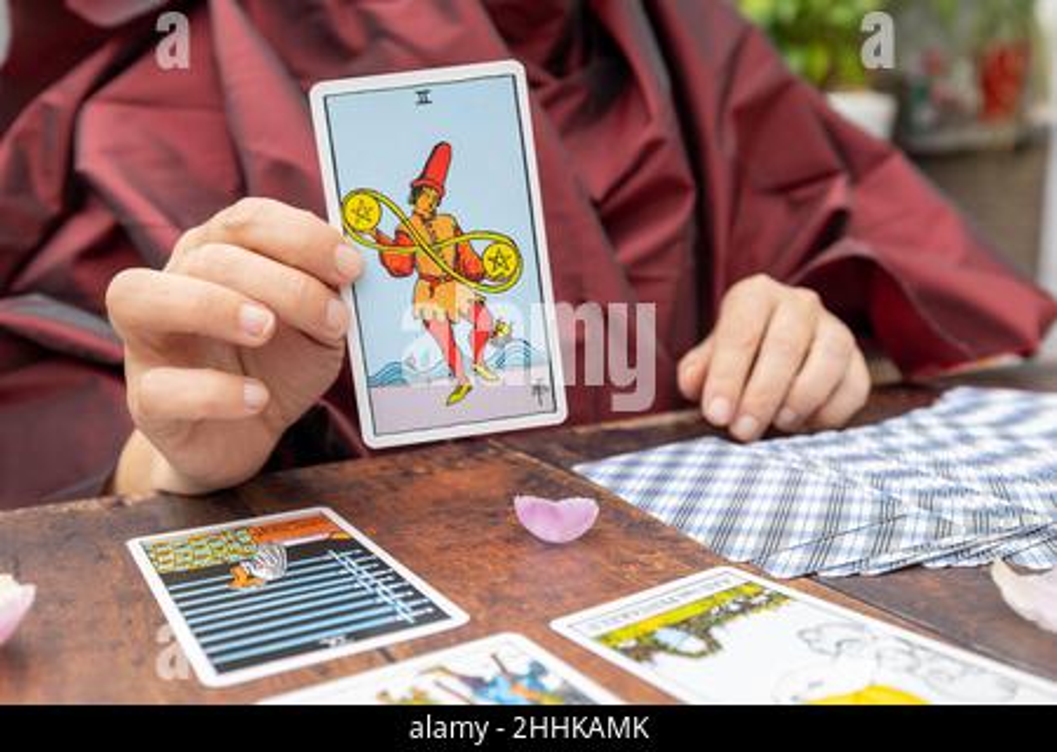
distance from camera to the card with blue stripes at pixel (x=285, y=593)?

503 mm

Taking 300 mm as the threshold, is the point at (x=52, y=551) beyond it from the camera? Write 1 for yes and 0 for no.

1

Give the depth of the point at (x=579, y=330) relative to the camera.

715 mm

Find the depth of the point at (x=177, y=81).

712 mm

